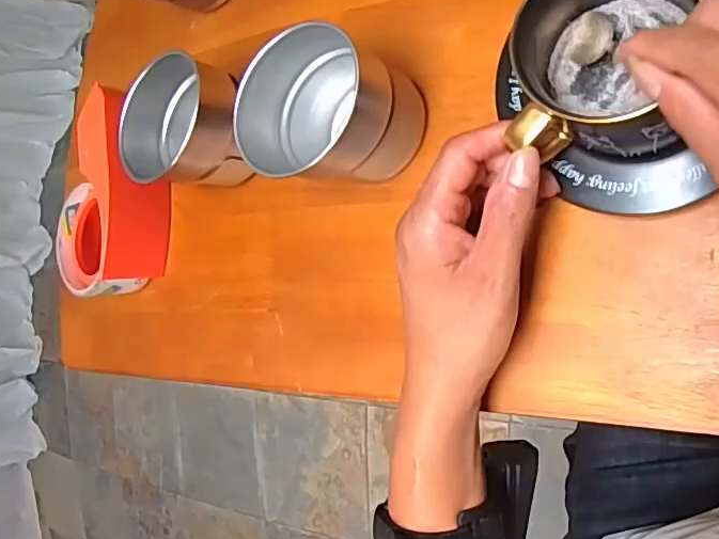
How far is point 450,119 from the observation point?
36.7 centimetres

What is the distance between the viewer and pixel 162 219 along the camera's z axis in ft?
1.673

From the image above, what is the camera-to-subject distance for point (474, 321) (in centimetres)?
28.8

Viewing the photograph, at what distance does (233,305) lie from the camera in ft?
1.510

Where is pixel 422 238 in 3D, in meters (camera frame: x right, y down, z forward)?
(0.028, -0.014, 0.294)

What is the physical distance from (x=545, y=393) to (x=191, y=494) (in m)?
1.557

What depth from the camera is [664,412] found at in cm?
29.2

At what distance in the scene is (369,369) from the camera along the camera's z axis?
1.290 ft

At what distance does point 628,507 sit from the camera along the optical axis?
465 millimetres

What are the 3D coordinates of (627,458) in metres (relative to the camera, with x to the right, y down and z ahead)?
(0.217, 0.155, 0.487)

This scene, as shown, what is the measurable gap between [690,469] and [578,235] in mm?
257

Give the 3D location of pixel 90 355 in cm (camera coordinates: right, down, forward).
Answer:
(-25.5, 6.2, 56.8)

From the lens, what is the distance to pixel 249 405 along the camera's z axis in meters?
1.502

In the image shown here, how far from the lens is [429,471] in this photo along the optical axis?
0.309 m
